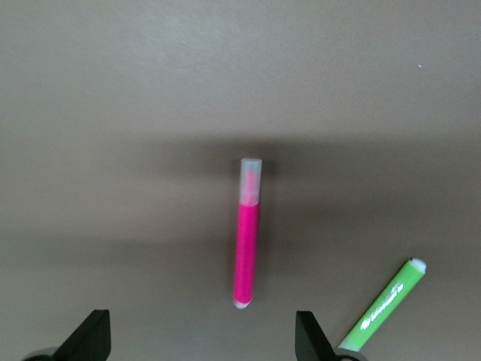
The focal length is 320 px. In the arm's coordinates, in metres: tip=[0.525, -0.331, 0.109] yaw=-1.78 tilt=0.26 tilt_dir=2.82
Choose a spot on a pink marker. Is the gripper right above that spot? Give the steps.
Pink marker: at (246, 244)
Going straight down, the gripper lands at: (214, 228)
Gap right in the picture ≈ 0.027 m
Gap up in the picture ≈ -0.011 m
Picture right, in the arm's axes = (cos(yaw), sin(yaw)) = (cos(-1.78), sin(-1.78)) = (-0.208, -0.978)
Picture up, in the arm's axes = (-sin(yaw), cos(yaw)) = (0.978, -0.208)
Move = gap right × picture right + gap up × picture up = 0.027 × (-0.208, -0.978) + (-0.011) × (0.978, -0.208) = (-0.016, -0.024) m
New position = tip + move = (0.525, -0.331) + (-0.016, -0.024) = (0.509, -0.355) m
Distance to move = √((-0.016)² + (-0.024)²) = 0.029 m
Lined up (within 0.02 m)? 0.029 ≥ 0.02, so no
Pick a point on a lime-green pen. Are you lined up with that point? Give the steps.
Lime-green pen: at (384, 306)
Going straight down, the gripper lands at: (214, 228)
Gap right in the picture ≈ 0.147 m
Gap up in the picture ≈ -0.069 m
Picture right, in the arm's axes = (cos(yaw), sin(yaw)) = (cos(-1.78), sin(-1.78)) = (-0.208, -0.978)
Picture up, in the arm's axes = (-sin(yaw), cos(yaw)) = (0.978, -0.208)
Move = gap right × picture right + gap up × picture up = 0.147 × (-0.208, -0.978) + (-0.069) × (0.978, -0.208) = (-0.098, -0.129) m
New position = tip + move = (0.525, -0.331) + (-0.098, -0.129) = (0.427, -0.460) m
Distance to move = √((-0.098)² + (-0.129)²) = 0.162 m
Lined up (within 0.02 m)? 0.162 ≥ 0.02, so no
